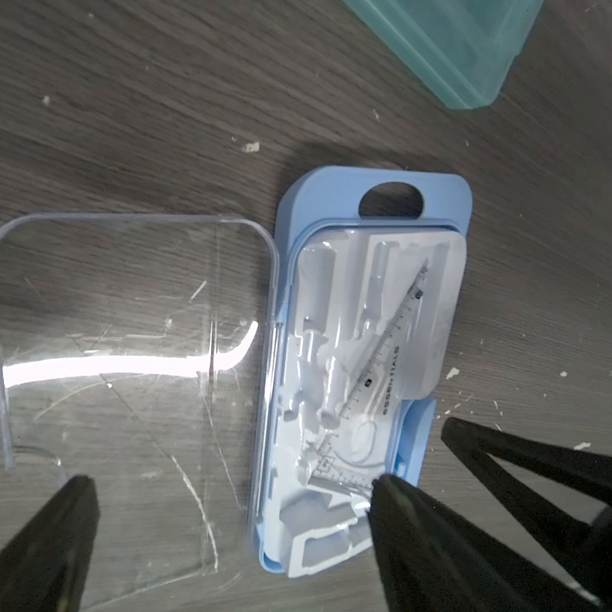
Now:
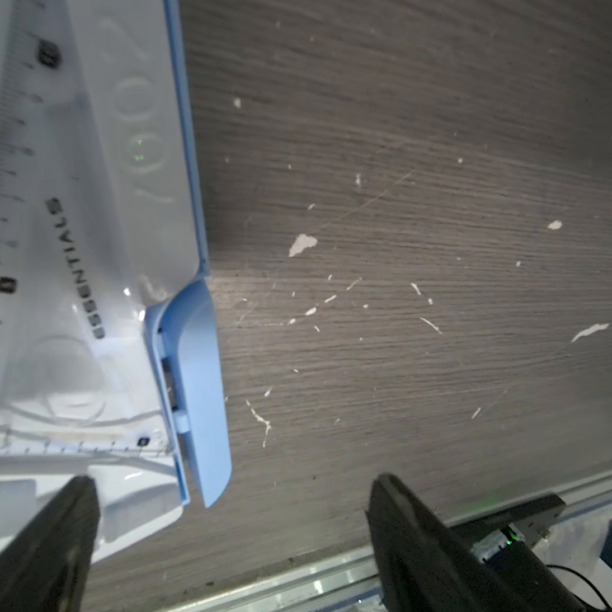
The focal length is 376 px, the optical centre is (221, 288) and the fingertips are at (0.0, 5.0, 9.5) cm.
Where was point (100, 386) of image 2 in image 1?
[371, 442]
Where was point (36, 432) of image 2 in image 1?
[338, 466]
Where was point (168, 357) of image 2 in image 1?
[402, 430]
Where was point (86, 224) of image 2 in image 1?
[403, 359]
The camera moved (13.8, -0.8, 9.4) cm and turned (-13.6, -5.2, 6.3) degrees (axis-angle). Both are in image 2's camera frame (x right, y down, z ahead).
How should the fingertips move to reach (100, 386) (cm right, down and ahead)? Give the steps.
In image 1: (371, 442)
Lens distortion: small
With the camera's turn undone = (371, 442) rotated by (13.6, 5.2, -6.3) degrees = (413, 331)
Shift in x = 413 - 100 = 313 px
Pixels from centre = 413 - 221 = 192 px
Depth = (focal length * move right - pixels from centre * move ahead) / shift = (376 * 13.8 - 192 * 9.4) / 313 = (5188.8 - 1804.8) / 313 = 3384 / 313 = 10.8 cm
Right of the camera ~ -3.5 cm
Down from the camera ~ 2.6 cm
Offset = (right, down, depth) - fingertips = (-3.5, 2.6, 10.8) - (0.0, 5.0, 9.5) = (-3.5, -2.4, 1.3) cm
If I closed now, would that point be between the fingertips? no
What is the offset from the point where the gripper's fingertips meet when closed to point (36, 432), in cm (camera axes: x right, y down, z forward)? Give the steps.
In image 1: (338, 466)
Lens distortion: small
With the camera's turn undone = (338, 466) rotated by (13.6, 5.2, -6.3) degrees = (380, 356)
Shift in x = 380 - 36 = 344 px
Pixels from centre = 380 - 221 = 159 px
Depth = (focal length * move right - pixels from centre * move ahead) / shift = (376 * 13.8 - 159 * 9.4) / 344 = (5188.8 - 1494.6) / 344 = 3694.2 / 344 = 10.7 cm
Right of the camera ~ -5.3 cm
Down from the camera ~ 3.9 cm
Offset = (right, down, depth) - fingertips = (-5.3, 3.9, 10.7) - (0.0, 5.0, 9.5) = (-5.3, -1.1, 1.2) cm
If I closed now, would that point be between the fingertips? no
